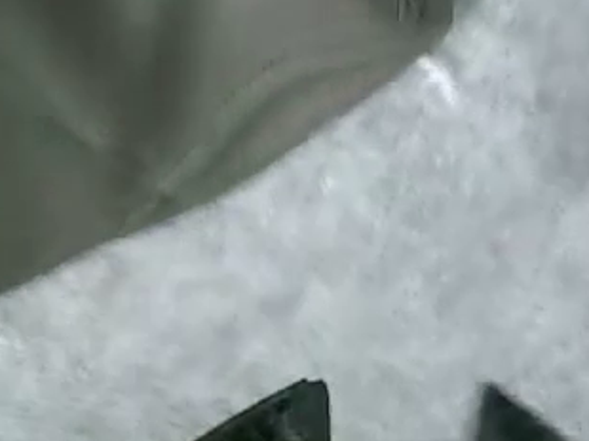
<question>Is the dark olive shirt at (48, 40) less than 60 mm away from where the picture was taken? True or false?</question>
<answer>False</answer>
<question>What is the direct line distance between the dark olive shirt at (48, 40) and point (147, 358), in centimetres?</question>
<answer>I'd say 9.3 cm.</answer>
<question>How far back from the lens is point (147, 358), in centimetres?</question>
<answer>It's about 21.5 cm away.</answer>
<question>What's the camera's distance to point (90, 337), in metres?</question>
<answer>0.215 m from the camera.</answer>
